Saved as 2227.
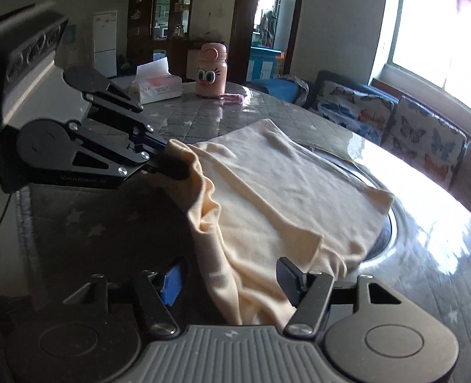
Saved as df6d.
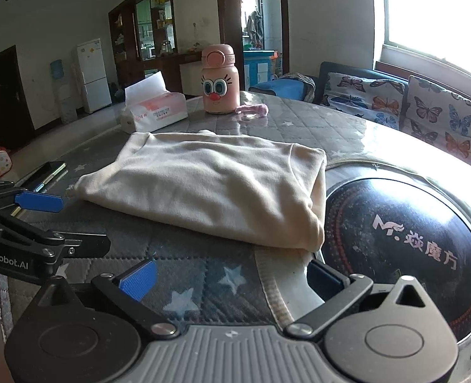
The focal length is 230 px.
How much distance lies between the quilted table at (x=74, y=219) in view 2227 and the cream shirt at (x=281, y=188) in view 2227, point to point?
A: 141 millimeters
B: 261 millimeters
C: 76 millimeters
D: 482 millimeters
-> B
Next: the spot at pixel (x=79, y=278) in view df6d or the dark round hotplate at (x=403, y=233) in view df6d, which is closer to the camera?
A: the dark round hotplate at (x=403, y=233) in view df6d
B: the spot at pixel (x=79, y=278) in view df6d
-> B
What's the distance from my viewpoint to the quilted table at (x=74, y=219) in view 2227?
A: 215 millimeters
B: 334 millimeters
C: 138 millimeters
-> A
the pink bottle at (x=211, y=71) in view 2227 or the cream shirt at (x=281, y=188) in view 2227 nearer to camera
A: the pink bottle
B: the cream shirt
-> B
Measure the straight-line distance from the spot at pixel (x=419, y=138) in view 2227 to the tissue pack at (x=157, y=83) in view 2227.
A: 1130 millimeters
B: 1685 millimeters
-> B
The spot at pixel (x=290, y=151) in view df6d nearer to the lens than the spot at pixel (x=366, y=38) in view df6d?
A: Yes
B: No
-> A
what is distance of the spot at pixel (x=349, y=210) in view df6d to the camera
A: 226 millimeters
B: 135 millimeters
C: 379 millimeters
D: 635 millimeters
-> A
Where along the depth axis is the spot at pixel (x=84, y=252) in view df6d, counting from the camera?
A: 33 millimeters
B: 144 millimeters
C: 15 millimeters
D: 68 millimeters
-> B
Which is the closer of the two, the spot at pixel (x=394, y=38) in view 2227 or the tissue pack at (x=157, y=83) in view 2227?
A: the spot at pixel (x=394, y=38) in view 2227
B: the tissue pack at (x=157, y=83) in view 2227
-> B
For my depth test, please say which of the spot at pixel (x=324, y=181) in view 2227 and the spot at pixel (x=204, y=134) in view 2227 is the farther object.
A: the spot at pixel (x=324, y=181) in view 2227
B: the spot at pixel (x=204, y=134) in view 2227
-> B
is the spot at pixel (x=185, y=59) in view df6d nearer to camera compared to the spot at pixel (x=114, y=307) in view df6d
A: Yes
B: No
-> B
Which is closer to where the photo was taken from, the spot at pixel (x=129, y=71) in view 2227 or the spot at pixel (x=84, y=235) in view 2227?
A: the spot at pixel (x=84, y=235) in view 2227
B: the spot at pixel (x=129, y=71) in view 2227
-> A
